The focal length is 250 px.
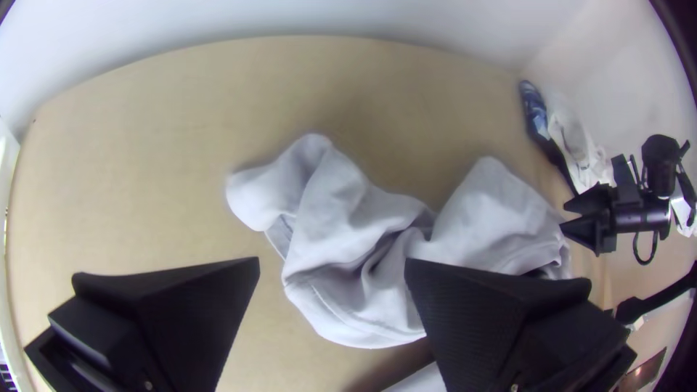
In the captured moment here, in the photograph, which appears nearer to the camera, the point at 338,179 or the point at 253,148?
the point at 338,179

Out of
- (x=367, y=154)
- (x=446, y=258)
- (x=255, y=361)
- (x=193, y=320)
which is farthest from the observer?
(x=367, y=154)

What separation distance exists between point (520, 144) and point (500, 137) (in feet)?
0.206

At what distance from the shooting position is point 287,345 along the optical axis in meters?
0.161

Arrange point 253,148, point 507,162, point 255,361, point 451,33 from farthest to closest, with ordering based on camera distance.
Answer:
1. point 451,33
2. point 507,162
3. point 253,148
4. point 255,361

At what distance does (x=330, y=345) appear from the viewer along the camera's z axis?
168 mm

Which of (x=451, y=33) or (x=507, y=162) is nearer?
(x=507, y=162)

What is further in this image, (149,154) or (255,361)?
(149,154)

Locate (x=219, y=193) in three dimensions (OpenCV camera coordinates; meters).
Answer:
(-0.091, -0.006, 0.190)

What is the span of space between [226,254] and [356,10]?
1.788ft

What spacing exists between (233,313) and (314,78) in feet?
0.845

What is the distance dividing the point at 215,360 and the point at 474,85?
1.626 feet

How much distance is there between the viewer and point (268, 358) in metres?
0.154

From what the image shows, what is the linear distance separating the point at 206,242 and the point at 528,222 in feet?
1.015

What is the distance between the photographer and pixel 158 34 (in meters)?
0.327

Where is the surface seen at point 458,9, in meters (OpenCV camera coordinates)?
(0.335, -0.504, 0.447)

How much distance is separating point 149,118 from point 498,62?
1045 millimetres

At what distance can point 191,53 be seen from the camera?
23.9 centimetres

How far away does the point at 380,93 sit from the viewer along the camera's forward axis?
0.915 ft

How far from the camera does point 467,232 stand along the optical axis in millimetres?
187

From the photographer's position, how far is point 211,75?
23.2cm

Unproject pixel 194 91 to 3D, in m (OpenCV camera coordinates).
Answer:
(-0.144, -0.117, 0.220)

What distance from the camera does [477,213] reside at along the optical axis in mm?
193
